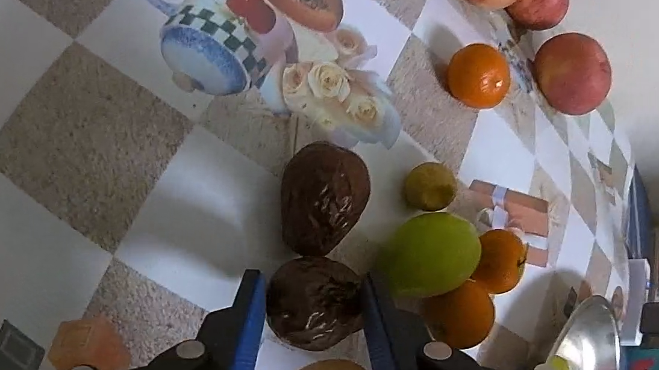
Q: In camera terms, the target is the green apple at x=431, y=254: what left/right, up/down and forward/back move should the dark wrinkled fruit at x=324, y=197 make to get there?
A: right: 45 millimetres, down: 25 millimetres and forward: 12 millimetres
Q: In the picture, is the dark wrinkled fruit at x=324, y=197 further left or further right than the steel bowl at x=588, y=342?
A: left
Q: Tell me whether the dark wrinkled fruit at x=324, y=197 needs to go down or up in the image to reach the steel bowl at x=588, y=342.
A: down
